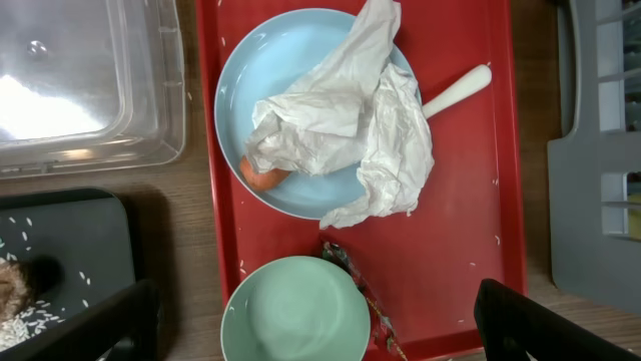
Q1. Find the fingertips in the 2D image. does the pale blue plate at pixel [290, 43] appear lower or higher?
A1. higher

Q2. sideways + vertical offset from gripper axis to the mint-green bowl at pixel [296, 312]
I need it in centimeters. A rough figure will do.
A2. left by 2 cm and down by 17 cm

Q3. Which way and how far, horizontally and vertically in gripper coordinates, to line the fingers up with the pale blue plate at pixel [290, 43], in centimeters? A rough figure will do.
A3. left by 3 cm and up by 5 cm

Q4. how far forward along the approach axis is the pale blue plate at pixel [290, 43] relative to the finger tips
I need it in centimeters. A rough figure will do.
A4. ~24 cm

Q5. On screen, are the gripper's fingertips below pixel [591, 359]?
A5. no

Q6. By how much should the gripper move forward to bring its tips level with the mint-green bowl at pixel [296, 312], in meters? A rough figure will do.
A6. ~0.15 m

